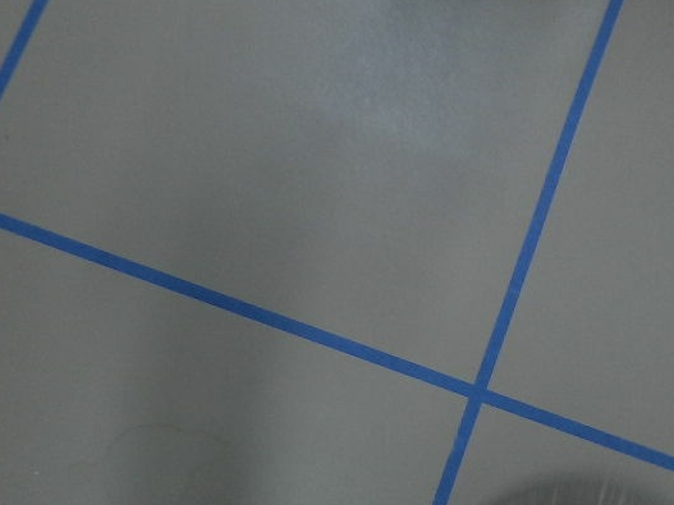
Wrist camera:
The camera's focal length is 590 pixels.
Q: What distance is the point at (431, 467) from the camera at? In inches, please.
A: 16 inches
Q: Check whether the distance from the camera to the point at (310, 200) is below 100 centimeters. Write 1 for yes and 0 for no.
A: 1
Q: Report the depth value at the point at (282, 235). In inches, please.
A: 17 inches
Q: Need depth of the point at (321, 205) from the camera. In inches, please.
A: 17 inches
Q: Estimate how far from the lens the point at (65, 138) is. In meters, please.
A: 0.42 meters
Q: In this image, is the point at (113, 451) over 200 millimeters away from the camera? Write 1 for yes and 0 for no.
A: 1
